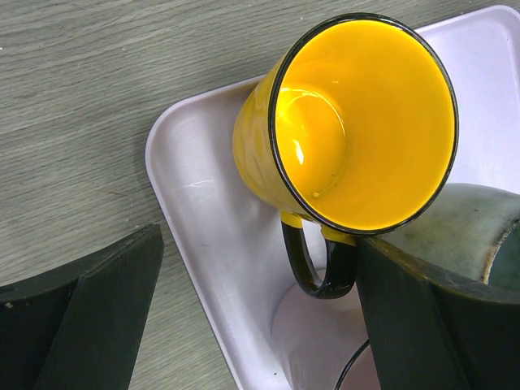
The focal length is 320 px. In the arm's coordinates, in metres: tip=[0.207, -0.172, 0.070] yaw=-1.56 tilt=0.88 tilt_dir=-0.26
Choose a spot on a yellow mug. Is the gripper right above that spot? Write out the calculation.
Yellow mug: at (345, 136)
Spot straight below the gripper: (229, 219)
Error right in the picture ≈ 0.066 m
Error up in the picture ≈ 0.051 m
Picture right, in the arm's axes = (cos(yaw), sin(yaw)) = (cos(-1.56), sin(-1.56)) = (0.011, -1.000)
Picture up, in the arm's axes = (-sin(yaw), cos(yaw)) = (1.000, 0.011)
Move = error right · picture right + error up · picture up = 0.066 · (0.011, -1.000) + 0.051 · (1.000, 0.011) = (0.052, -0.065) m
Goal = tip + move = (0.207, -0.172) + (0.052, -0.065) = (0.259, -0.237) m
Length of the move = √(0.052² + (-0.065)²) = 0.083 m
Lined up (within 0.02 m)? 0.083 ≥ 0.02, so no
